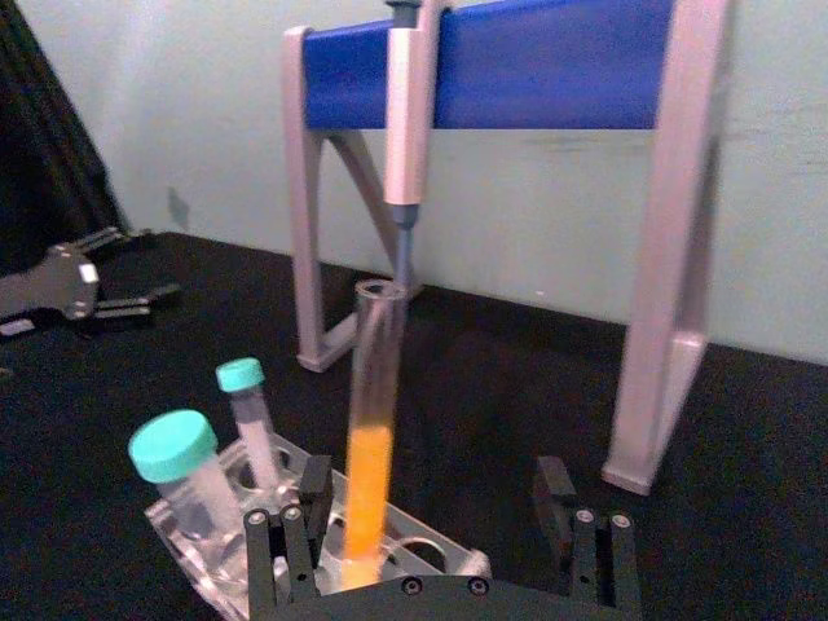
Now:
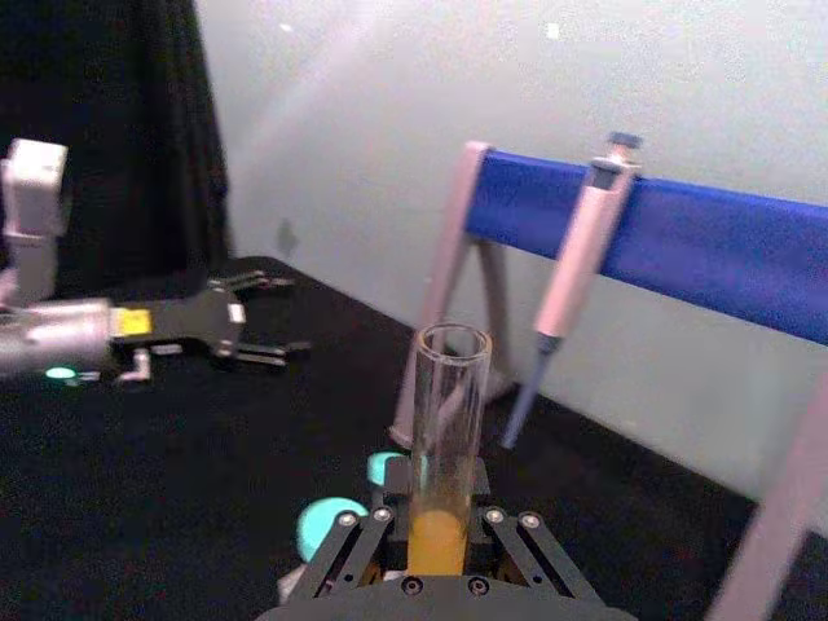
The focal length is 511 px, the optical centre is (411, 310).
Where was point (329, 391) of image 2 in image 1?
[236, 339]
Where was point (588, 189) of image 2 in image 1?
[393, 31]
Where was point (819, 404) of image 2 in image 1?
[657, 193]
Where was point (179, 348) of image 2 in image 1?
[27, 324]
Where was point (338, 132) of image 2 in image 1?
[187, 74]
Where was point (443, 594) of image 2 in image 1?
on the gripper
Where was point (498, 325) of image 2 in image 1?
[386, 227]
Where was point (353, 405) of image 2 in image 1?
[262, 346]
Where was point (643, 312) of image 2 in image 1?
[520, 174]
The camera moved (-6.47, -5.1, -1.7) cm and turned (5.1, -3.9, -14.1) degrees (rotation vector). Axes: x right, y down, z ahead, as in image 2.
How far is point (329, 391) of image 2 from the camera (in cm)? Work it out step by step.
In image 1: (236, 339)
Lens distortion: small
With the camera's turn undone = (236, 339) rotated by (-5.1, 3.9, 14.1) degrees = (266, 345)
Disparity in x = 266 − 329 = -63 px
Pixels from centre = 266 − 411 = -145 px
Depth = (focal length × move right − pixels from centre × move ahead) ÷ disparity = (511 × (-6.47) − (-145) × (-1.7)) ÷ (-63) = (-3306.17 − 246.5) ÷ (-63) = -3552.67 ÷ (-63) = 56.4 cm
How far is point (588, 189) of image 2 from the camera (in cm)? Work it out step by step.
In image 1: (393, 31)
Lens distortion: small
With the camera's turn undone = (393, 31) rotated by (-5.1, 3.9, 14.1) degrees = (488, 94)
Disparity in x = 488 − 588 = -100 px
Pixels from centre = 488 − 411 = 77 px
Depth = (focal length × move right − pixels from centre × move ahead) ÷ disparity = (511 × (-6.47) − 77 × (-1.7)) ÷ (-100) = (-3306.17 − (-130.9)) ÷ (-100) = -3175.27 ÷ (-100) = 31.8 cm
